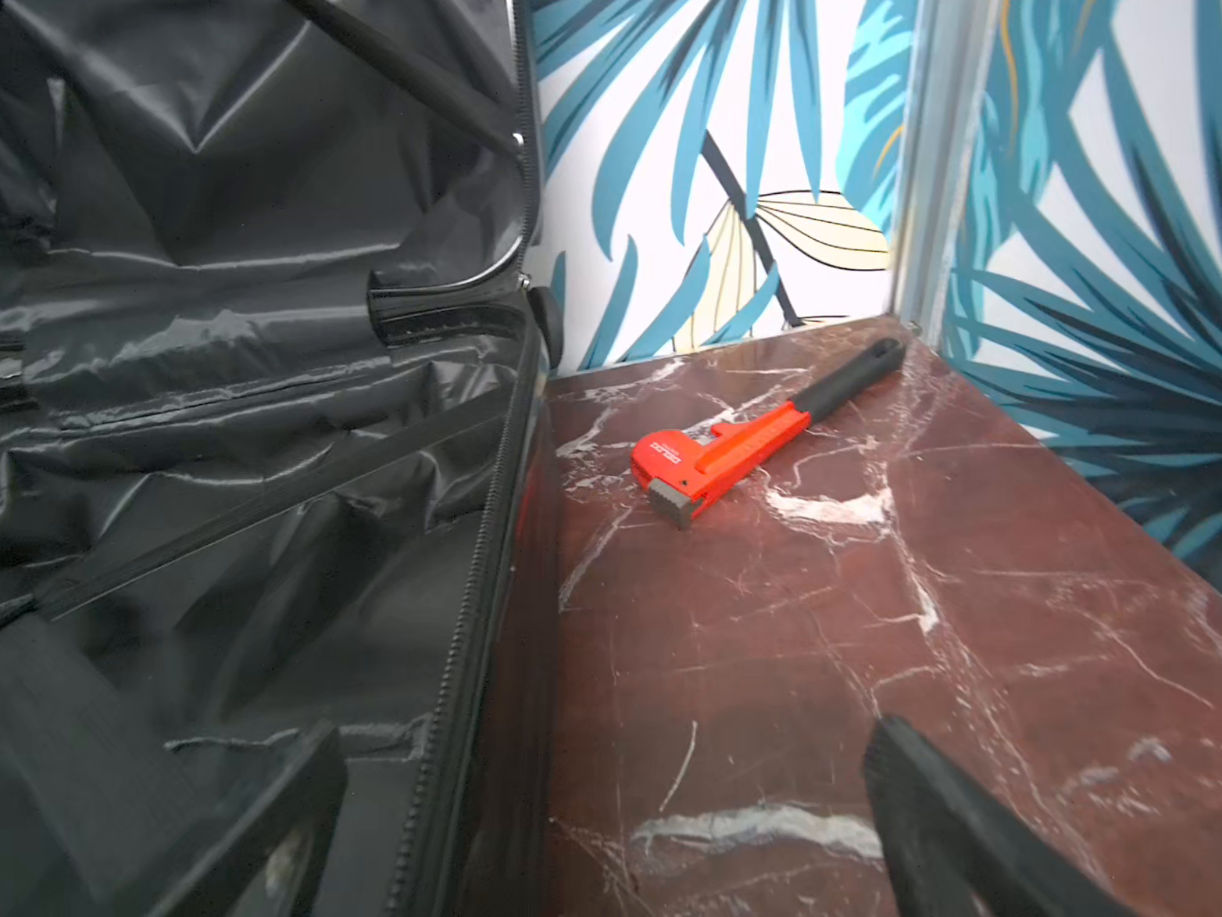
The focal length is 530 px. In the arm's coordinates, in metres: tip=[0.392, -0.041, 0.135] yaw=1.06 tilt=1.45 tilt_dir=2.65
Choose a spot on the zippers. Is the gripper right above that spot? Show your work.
Zippers: pixel (466, 621)
Spot straight below the gripper: below the picture
Offset right in the picture ≈ -0.038 m
Offset up in the picture ≈ 0.036 m
Picture right, in the arm's axes = (cos(yaw), sin(yaw)) = (cos(1.06), sin(1.06)) = (0.489, 0.872)
Picture up, in the arm's axes = (-sin(yaw), cos(yaw)) = (-0.872, 0.489)
Move = offset right * picture right + offset up * picture up = -0.038 * (0.489, 0.872) + 0.036 * (-0.872, 0.489) = (-0.050, -0.016) m
Goal = tip + move = (0.392, -0.041) + (-0.050, -0.016) = (0.342, -0.057) m
Distance to move = sqrt((-0.050)^2 + (-0.016)^2) = 0.052 m
Lined up (within 0.02 m)? 0.052 >= 0.02, so no
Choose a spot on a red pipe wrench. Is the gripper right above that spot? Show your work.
Red pipe wrench: pixel (724, 450)
Spot straight below the gripper: below the picture
Offset right in the picture ≈ 0.057 m
Offset up in the picture ≈ 0.214 m
Picture right, in the arm's axes = (cos(yaw), sin(yaw)) = (cos(1.06), sin(1.06)) = (0.489, 0.872)
Picture up, in the arm's axes = (-sin(yaw), cos(yaw)) = (-0.872, 0.489)
Move = offset right * picture right + offset up * picture up = 0.057 * (0.489, 0.872) + 0.214 * (-0.872, 0.489) = (-0.159, 0.154) m
Goal = tip + move = (0.392, -0.041) + (-0.159, 0.154) = (0.233, 0.113) m
Distance to move = sqrt((-0.159)^2 + 0.154^2) = 0.221 m
Lined up (within 0.02 m)? 0.221 >= 0.02, so no
